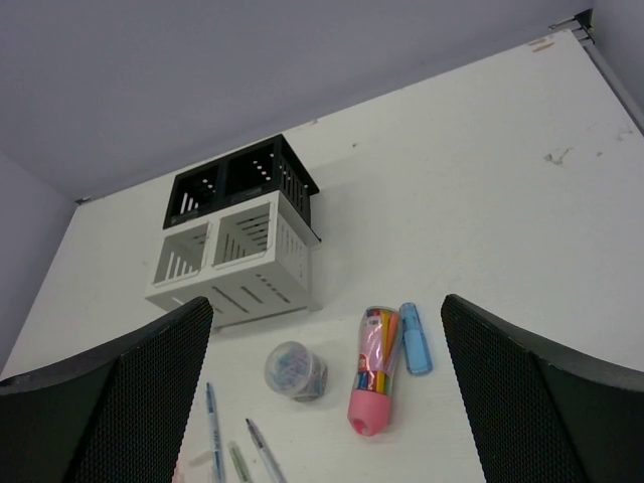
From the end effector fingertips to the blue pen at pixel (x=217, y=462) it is forty-two centimetres.
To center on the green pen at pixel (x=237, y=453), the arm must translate left.
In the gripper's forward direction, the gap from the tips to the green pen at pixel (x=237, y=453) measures three centimetres.
